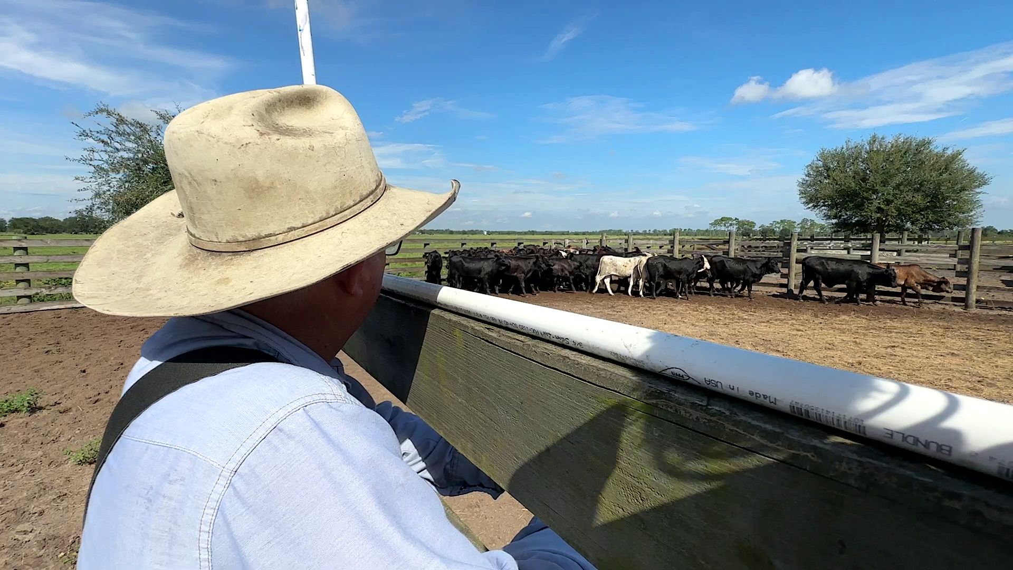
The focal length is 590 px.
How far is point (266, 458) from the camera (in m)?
0.43
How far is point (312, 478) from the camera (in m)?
0.42
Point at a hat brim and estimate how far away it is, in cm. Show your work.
Location: (231, 279)
Edges: (73, 285), (456, 197)
Apparent span = √((456 − 73)² + (285 − 197)²) = 393 px
Physical span ≈ 39.6 cm
Depth = focal length × physical span / apparent span = 590 × 39.6 / 393 = 59.5 cm
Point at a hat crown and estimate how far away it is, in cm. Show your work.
Location: (269, 167)
Edges: (172, 179), (373, 154)
Apparent span = √((373 − 172)² + (179 − 154)²) = 203 px
Physical span ≈ 19.6 cm
Depth = focal length × physical span / apparent span = 590 × 19.6 / 203 = 57.0 cm
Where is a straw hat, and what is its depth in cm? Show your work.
Location: (252, 207)
Edges: (73, 289), (456, 182)
Apparent span = √((456 − 73)² + (289 − 182)²) = 398 px
Physical span ≈ 38.8 cm
Depth = focal length × physical span / apparent span = 590 × 38.8 / 398 = 57.5 cm
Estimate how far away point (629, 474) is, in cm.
47.5
